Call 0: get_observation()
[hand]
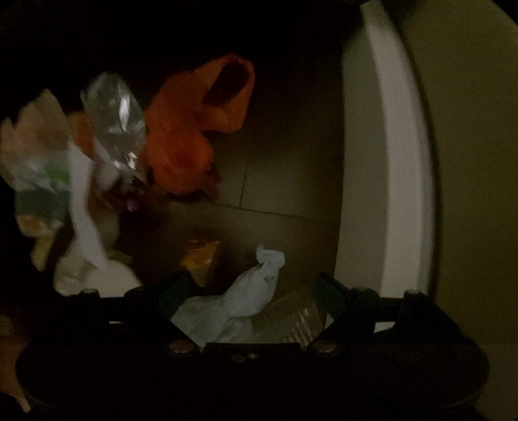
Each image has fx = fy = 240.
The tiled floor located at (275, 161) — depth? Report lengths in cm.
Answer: 28.6 centimeters
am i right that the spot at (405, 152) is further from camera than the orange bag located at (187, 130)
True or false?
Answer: false
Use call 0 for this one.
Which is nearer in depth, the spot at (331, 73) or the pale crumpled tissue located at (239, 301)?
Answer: the pale crumpled tissue located at (239, 301)
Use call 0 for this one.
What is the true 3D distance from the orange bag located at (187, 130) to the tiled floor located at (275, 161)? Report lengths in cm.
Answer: 11.3 centimeters
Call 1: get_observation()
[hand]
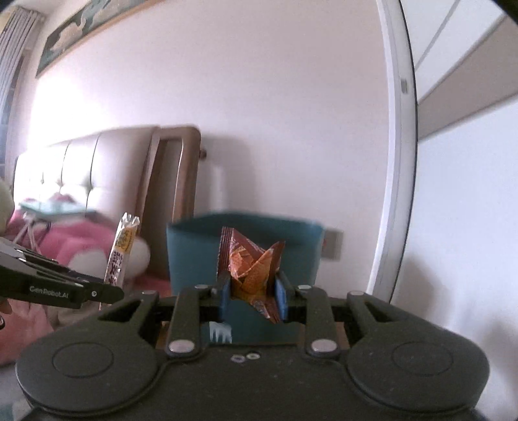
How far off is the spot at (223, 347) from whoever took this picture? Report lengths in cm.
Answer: 5.7 centimeters
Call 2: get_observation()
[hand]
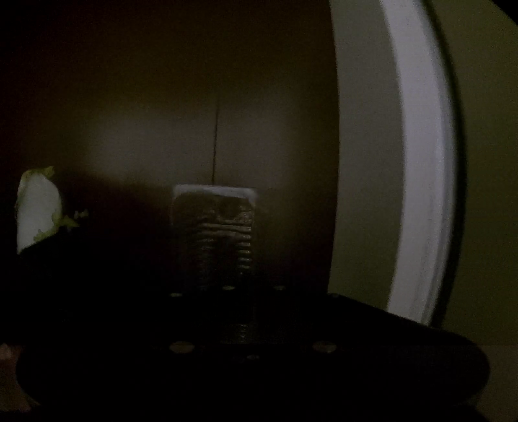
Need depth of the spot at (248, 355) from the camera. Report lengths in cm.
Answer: 5.4 centimeters
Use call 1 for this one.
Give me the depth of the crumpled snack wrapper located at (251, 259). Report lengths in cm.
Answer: 13.7 centimeters
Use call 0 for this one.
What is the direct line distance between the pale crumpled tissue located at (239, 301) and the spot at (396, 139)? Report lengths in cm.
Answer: 19.5 centimeters
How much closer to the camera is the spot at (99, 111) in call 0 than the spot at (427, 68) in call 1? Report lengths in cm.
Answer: 13.6 centimeters
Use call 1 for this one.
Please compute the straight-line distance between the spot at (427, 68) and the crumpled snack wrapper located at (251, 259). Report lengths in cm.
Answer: 52.0 centimeters
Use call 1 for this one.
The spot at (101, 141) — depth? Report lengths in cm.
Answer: 66.6 centimeters
